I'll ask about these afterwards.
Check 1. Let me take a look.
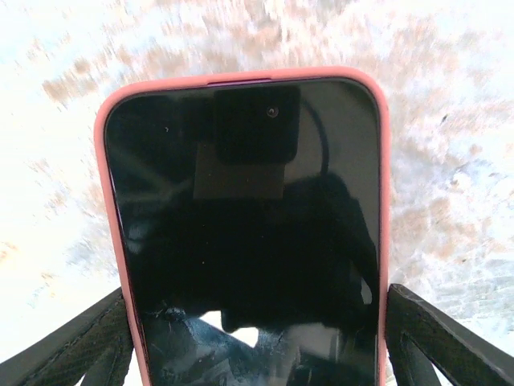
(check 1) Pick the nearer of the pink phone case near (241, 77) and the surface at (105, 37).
The pink phone case near (241, 77).
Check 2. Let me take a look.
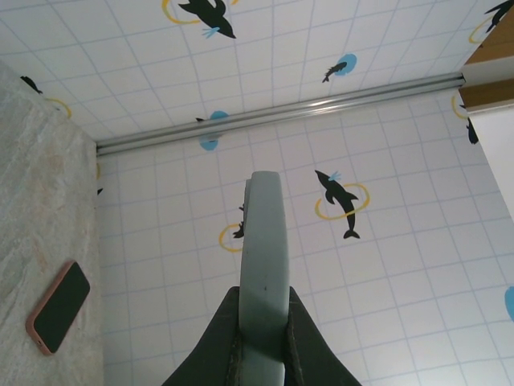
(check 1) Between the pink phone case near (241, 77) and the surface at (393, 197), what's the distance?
7 cm.
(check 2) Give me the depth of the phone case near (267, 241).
8 cm.
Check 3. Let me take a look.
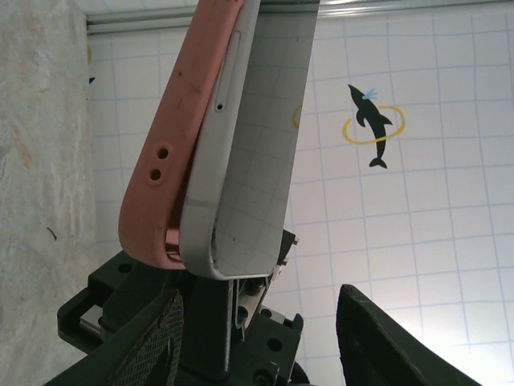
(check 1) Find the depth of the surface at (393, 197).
11 cm.
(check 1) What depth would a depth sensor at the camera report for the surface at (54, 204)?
10 cm.
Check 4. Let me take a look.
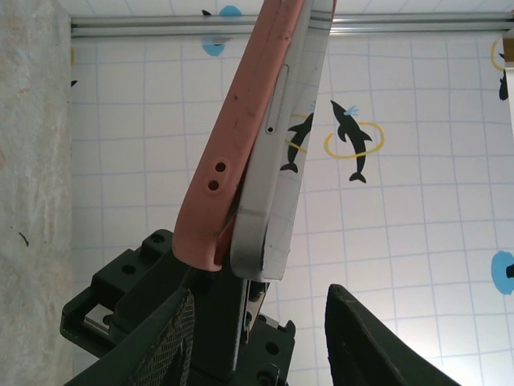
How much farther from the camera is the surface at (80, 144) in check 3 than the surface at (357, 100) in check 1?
46 cm.
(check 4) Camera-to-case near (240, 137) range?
7 cm.
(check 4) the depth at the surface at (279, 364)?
14 cm.
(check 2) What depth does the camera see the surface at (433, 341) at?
66 cm.
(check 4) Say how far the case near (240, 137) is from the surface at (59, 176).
55 cm.
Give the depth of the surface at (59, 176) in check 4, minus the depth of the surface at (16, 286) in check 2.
8 cm.
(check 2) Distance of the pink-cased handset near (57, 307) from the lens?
49 cm.
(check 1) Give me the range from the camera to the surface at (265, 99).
8 cm.
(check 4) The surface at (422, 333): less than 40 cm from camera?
No.
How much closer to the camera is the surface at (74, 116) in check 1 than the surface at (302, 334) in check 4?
54 cm.
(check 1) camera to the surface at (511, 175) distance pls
11 cm.
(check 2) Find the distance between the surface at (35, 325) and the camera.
44 cm.
